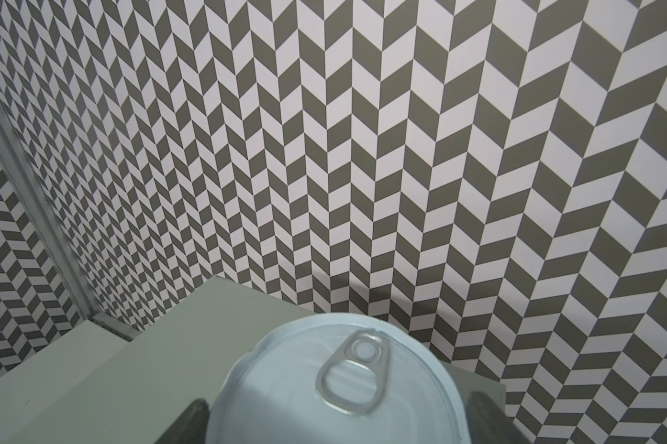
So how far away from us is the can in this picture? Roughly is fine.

8 cm

